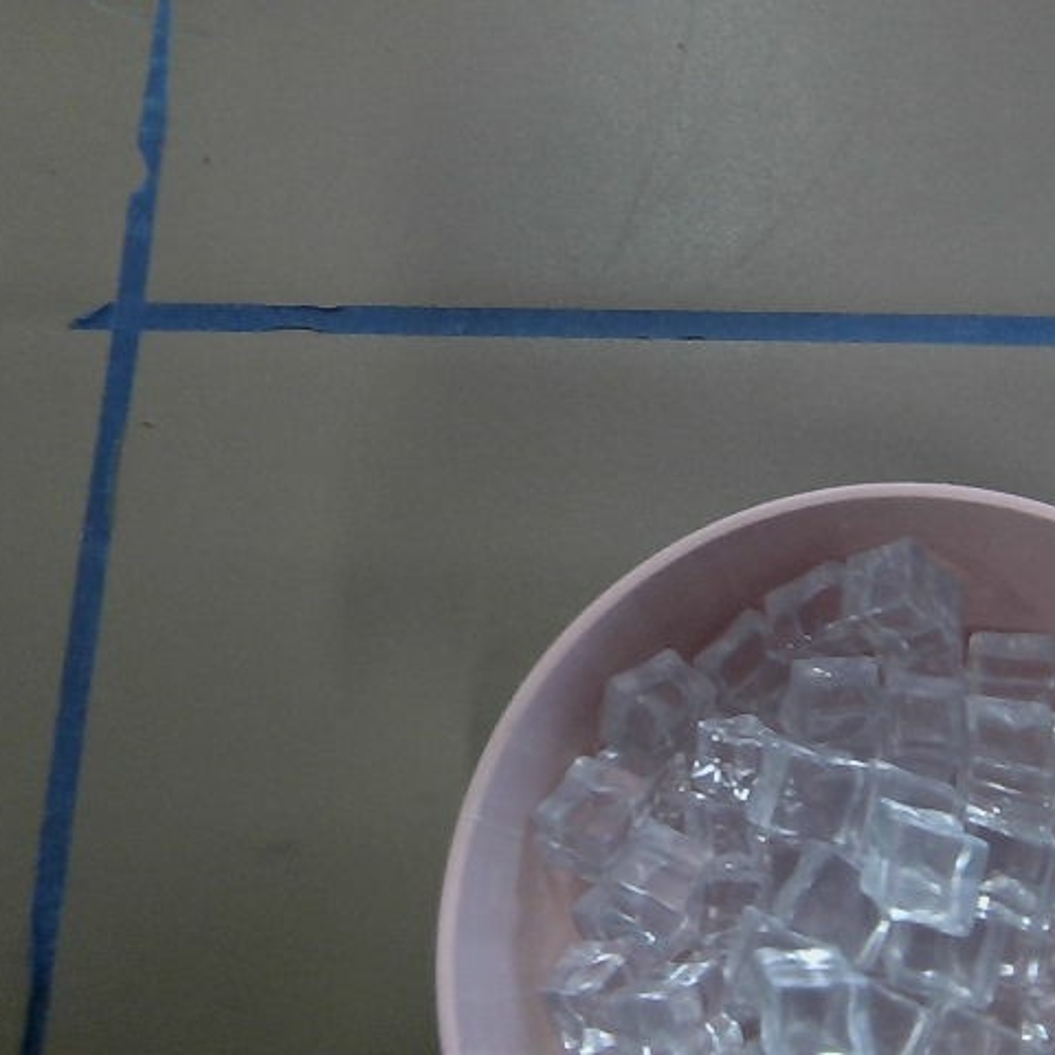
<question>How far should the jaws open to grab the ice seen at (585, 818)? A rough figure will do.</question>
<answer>Roughly 22 millimetres.</answer>
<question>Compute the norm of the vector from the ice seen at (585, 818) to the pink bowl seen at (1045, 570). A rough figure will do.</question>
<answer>Roughly 131 millimetres.</answer>
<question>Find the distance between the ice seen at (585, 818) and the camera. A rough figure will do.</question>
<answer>Roughly 264 millimetres.</answer>
